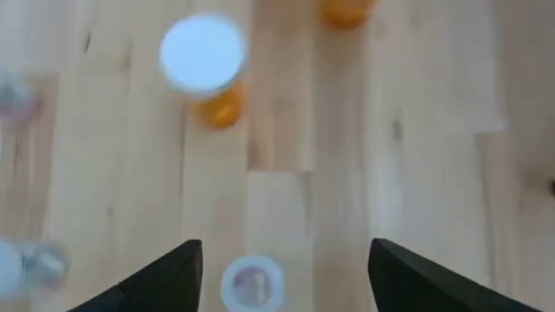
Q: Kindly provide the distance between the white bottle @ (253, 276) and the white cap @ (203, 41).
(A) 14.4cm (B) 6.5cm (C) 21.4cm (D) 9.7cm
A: (A) 14.4cm
